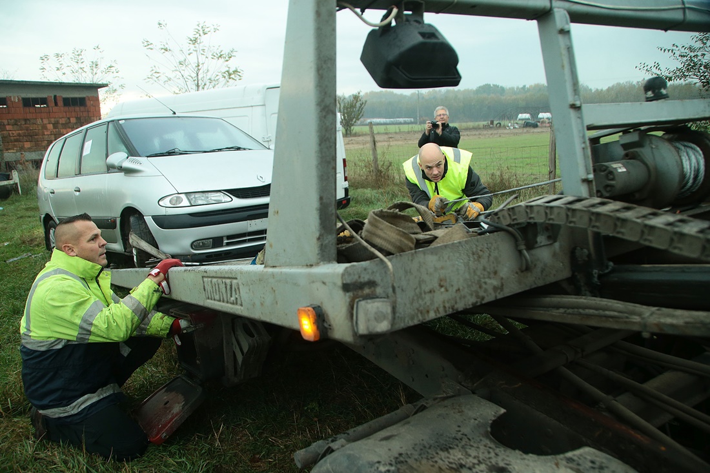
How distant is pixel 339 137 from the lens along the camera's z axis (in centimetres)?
955

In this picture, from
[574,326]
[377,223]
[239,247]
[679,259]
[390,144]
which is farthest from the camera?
[390,144]

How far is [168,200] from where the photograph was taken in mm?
4527

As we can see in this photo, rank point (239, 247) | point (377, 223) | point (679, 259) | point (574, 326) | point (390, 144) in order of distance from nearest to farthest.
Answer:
point (377, 223)
point (679, 259)
point (574, 326)
point (239, 247)
point (390, 144)

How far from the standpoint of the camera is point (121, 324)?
2883mm

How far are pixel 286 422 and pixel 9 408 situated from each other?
6.08 feet

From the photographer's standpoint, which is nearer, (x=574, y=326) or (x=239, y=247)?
(x=574, y=326)

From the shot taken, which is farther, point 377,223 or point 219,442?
point 219,442

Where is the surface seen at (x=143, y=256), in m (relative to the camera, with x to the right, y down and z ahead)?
(-1.80, 0.17, 4.60)

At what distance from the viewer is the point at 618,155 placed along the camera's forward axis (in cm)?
206

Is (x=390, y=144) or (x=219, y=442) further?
(x=390, y=144)

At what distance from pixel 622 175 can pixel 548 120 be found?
347mm

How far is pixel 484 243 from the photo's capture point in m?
1.80

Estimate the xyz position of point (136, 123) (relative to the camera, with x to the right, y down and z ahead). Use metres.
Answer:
(-2.28, -1.18, 5.64)

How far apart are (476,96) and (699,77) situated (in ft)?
3.17

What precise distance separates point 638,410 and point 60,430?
289 centimetres

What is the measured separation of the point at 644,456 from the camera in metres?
1.70

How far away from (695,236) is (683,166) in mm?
970

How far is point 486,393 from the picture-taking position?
2.02 metres

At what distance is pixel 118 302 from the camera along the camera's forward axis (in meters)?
3.12

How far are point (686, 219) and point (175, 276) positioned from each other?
2.26m

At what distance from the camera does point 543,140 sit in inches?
93.8

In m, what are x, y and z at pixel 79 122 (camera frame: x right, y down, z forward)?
(-12.21, -5.07, 23.95)
